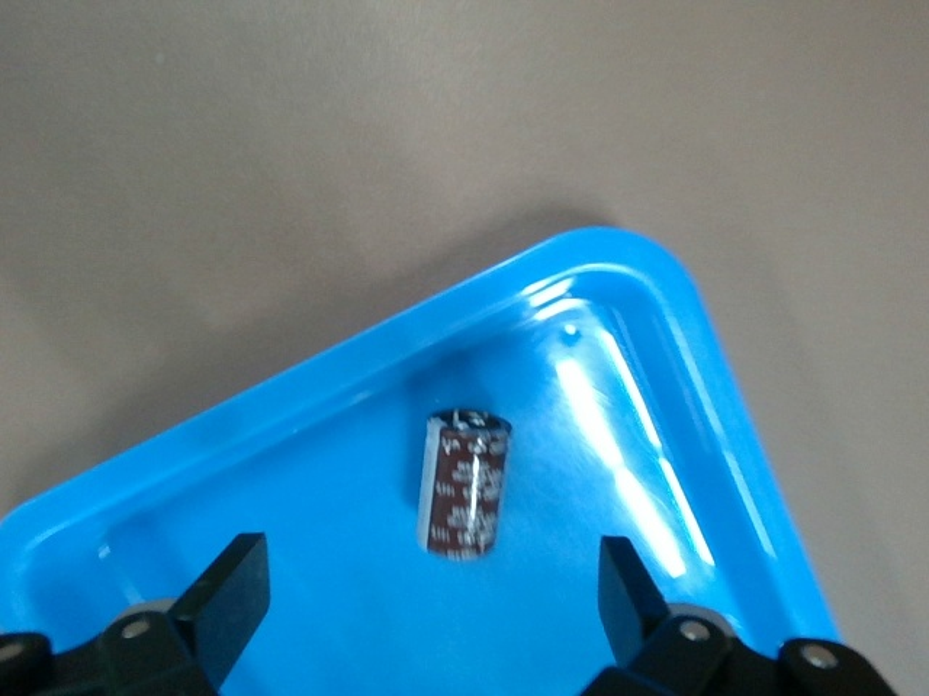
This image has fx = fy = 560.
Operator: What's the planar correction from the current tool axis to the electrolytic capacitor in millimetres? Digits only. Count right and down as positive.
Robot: [9, -32]
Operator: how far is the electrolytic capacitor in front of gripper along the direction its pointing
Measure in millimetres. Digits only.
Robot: 22
